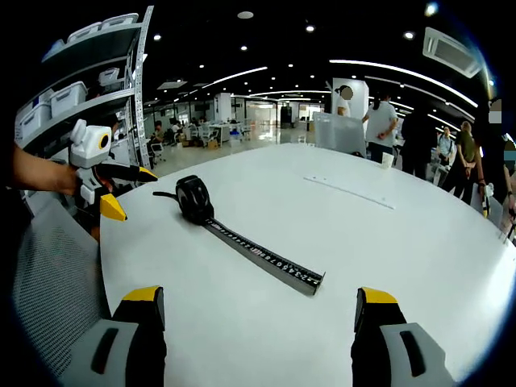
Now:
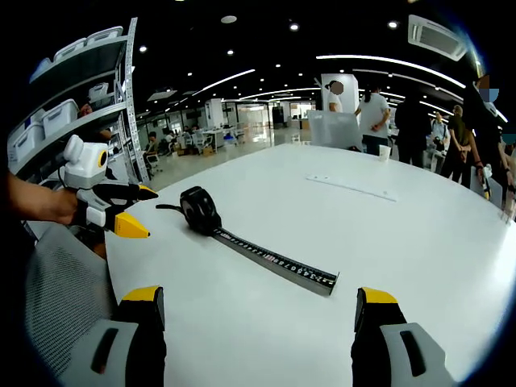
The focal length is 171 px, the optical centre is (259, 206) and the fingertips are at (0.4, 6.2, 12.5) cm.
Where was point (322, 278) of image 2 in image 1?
[307, 277]
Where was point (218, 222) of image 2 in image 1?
[210, 213]
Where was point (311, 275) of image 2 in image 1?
[296, 272]
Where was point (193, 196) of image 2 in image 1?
[188, 184]
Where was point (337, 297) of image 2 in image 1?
[321, 297]
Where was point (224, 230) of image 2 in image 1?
[215, 221]
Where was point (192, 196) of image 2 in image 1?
[187, 184]
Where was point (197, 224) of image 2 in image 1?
[190, 213]
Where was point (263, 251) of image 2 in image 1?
[251, 244]
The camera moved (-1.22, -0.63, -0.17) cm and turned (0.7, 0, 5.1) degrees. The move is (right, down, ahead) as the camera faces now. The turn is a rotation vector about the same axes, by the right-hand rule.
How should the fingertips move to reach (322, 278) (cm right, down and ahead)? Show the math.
In image 1: (307, 277)
Lens distortion: too large to triangulate
Depth ≈ 19.2 cm
Right of the camera ≈ 8.0 cm
Down from the camera ≈ 9.1 cm
From the fingertips = (right, down, depth) - fingertips = (8.0, 9.1, 19.2) - (0.4, 6.2, 12.5) = (7.6, 2.9, 6.7) cm
Would closing now pinch that exact spot? no
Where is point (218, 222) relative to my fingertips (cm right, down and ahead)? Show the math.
In image 1: (210, 213)
Lens distortion: small
With the camera's turn undone = (210, 213) rotated by (-0.7, 0, -5.1) degrees = (211, 219)
Parallax in x = 211 - 218 = -7 px, too small to triangulate
Depth ≈ 31.8 cm
Right of the camera ≈ -8.0 cm
Down from the camera ≈ 3.2 cm
From the fingertips = (right, down, depth) - fingertips = (-8.0, 3.2, 31.8) - (0.4, 6.2, 12.5) = (-8.4, -3.0, 19.3) cm
Would closing now pinch that exact spot? no
